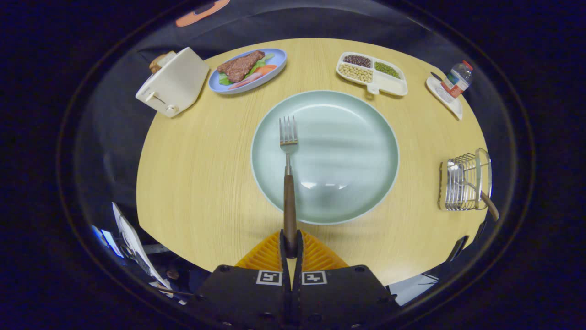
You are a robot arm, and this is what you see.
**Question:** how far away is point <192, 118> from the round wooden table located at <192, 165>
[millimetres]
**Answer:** Around 145 mm.

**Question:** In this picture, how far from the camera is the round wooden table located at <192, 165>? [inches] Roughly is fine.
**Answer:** Around 9 in.

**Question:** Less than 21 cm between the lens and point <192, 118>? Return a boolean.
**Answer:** False

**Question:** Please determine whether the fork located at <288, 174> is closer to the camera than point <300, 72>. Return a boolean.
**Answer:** True

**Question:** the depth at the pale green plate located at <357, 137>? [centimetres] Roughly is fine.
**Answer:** Around 20 cm.

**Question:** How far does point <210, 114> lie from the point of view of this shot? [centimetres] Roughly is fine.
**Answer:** Around 26 cm.

